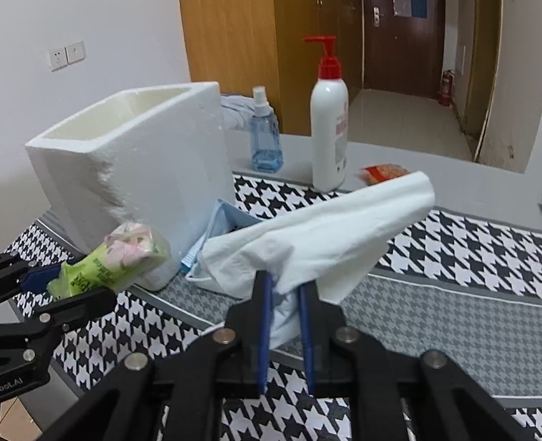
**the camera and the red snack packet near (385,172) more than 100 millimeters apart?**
Yes

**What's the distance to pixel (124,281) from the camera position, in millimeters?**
The camera is 155 millimeters from pixel (124,281).

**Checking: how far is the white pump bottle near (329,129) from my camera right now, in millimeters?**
324 millimeters, roughly.

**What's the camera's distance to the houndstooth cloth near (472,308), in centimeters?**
The depth is 21.6 centimeters.

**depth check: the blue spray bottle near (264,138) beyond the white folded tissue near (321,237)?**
Yes

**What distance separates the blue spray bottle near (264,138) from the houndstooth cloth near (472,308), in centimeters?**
Roughly 34.5 centimeters in a straight line.

